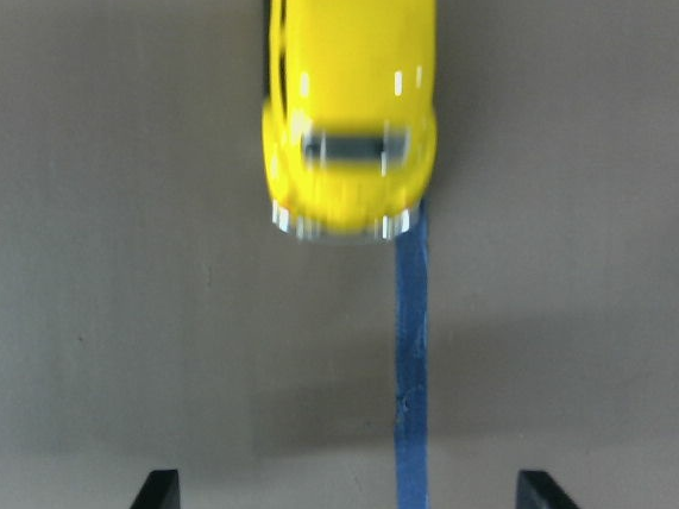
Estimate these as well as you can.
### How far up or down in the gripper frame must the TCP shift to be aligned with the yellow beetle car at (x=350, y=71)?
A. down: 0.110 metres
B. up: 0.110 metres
B.

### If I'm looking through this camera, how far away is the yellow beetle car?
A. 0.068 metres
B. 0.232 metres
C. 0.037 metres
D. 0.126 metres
D.

